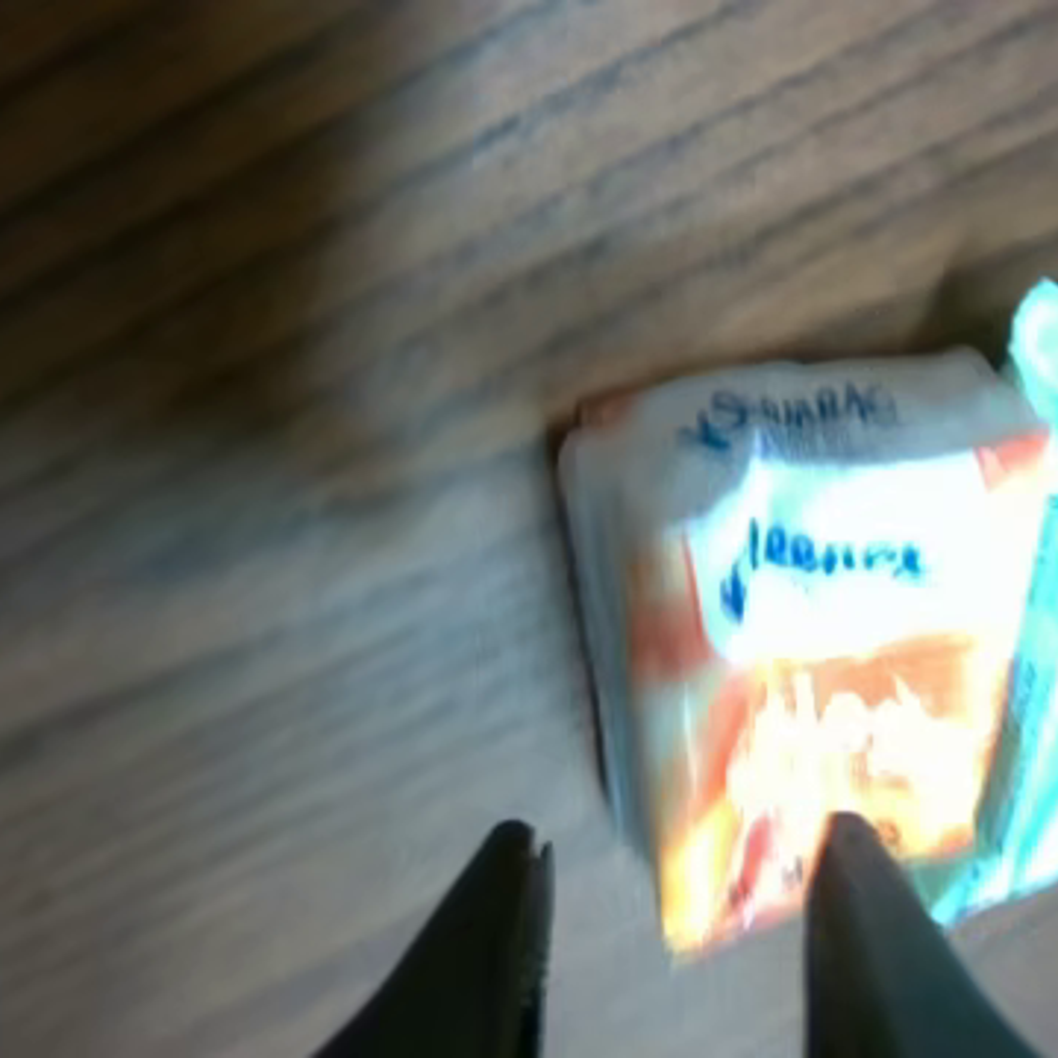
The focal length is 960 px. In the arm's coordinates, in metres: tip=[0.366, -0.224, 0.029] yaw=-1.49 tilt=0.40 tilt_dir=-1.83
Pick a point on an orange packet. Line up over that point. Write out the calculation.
Orange packet: at (809, 662)
Spot straight below the gripper: (548, 634)
Error right in the image ≈ 0.024 m
Error up in the image ≈ 0.010 m (as if seen from straight overhead; perspective puts the point's pixel below the landing spot)
Image right, in the arm's axes = (cos(yaw), sin(yaw)) = (cos(-1.49), sin(-1.49)) = (0.081, -0.997)
Image up, in the arm's axes = (-sin(yaw), cos(yaw)) = (0.997, 0.081)
Move = error right * image right + error up * image up = 0.024 * (0.081, -0.997) + 0.010 * (0.997, 0.081) = (0.012, -0.023) m
Goal = tip + move = (0.366, -0.224) + (0.012, -0.023) = (0.378, -0.247) m
Distance to move = sqrt(0.012^2 + (-0.023)^2) = 0.026 m
Already lined up (within 0.02 m)? 0.026 >= 0.02, so no
